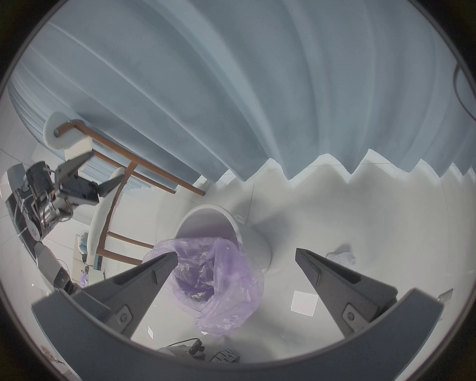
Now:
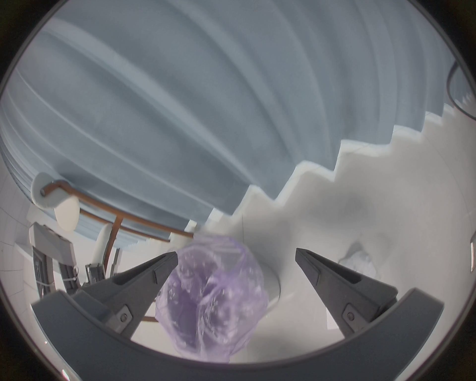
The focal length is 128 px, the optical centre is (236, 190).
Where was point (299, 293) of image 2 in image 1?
[285, 268]
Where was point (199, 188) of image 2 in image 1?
[223, 149]
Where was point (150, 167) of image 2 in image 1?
[182, 117]
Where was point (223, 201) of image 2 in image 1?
[242, 167]
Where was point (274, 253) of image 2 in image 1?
[274, 227]
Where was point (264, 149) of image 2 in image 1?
[298, 131]
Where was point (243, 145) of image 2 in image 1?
[282, 122]
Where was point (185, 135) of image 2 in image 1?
[224, 93]
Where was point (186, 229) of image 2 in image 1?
[195, 184]
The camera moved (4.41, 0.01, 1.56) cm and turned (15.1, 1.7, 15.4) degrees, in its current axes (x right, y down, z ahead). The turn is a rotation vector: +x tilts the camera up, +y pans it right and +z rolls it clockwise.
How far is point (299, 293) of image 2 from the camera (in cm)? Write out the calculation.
Match in image 1: (285, 268)
Lens distortion: too large to triangulate
Depth ≈ 26.9 cm
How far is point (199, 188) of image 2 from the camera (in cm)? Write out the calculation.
Match in image 1: (223, 149)
Lens distortion: small
Corrected for the turn = (223, 149) rotated by (-15.1, -1.7, -15.4) degrees = (214, 189)
Shift in x = 214 - 199 = 15 px
Pixels from centre = 214 - 236 = -22 px
Depth = (focal length * move right - pixels from centre * move ahead) / shift = (128 * 4.41 - (-22) * 1.56) / 15 = (564.48 - (-34.32)) / 15 = 598.8 / 15 = 39.9 cm
